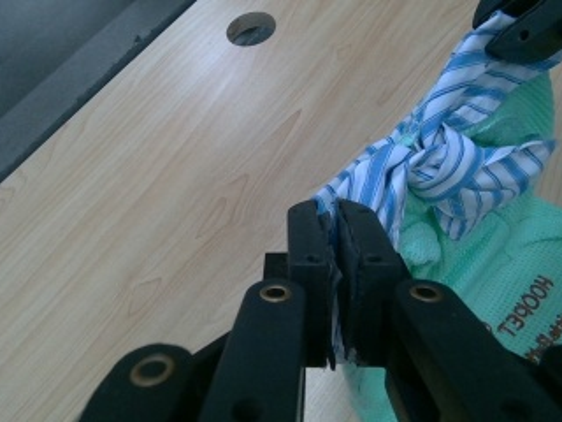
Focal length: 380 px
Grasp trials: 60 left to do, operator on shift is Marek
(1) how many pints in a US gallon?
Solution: 8 pints
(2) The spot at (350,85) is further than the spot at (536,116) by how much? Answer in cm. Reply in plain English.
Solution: The spot at (350,85) is 18.9 cm farther back.
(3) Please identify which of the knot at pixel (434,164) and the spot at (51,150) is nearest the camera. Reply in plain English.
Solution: Pretty sure it's the knot at pixel (434,164).
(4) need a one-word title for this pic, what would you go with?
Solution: Knotted
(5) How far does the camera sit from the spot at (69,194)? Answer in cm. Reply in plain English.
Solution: Roughly 31.4 cm.
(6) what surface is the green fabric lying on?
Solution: Light wood-grain tabletop
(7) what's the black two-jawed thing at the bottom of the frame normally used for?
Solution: It's used to grasp and hold objects.
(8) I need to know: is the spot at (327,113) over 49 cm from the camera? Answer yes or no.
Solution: no
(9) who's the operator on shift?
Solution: Marek
